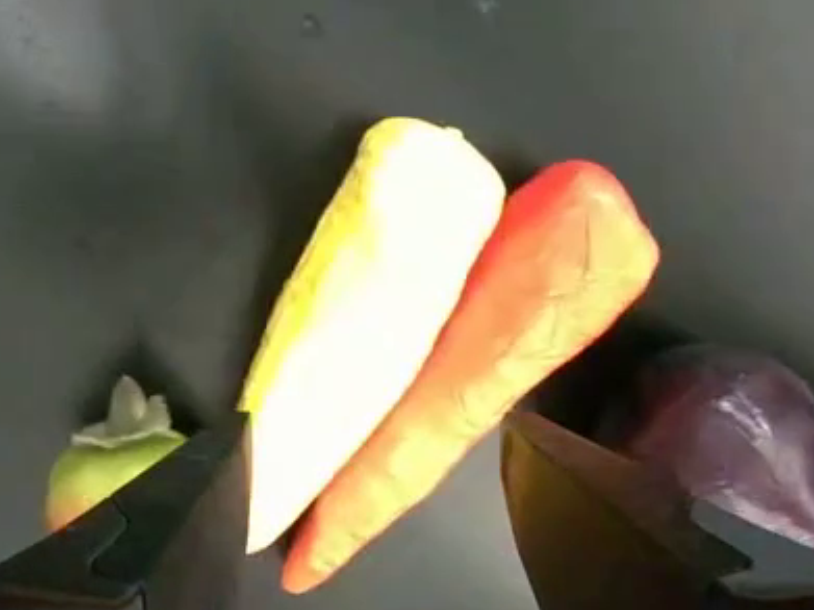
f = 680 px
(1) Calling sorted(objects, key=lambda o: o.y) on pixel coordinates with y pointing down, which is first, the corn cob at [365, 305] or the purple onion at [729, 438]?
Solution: the corn cob
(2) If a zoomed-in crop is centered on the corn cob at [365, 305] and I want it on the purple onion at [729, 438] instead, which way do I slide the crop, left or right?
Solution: right
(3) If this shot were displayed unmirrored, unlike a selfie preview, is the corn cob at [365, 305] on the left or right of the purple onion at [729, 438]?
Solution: left
